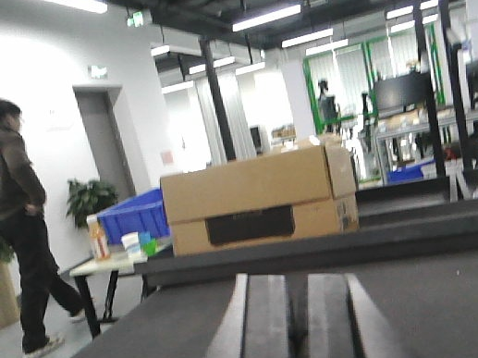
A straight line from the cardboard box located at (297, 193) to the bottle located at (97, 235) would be 1.1 metres long.
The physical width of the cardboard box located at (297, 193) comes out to 0.2 metres.
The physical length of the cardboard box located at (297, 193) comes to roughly 0.5 metres.
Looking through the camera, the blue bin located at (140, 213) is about 1.9 metres away.
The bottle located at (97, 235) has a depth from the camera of 1.9 metres.
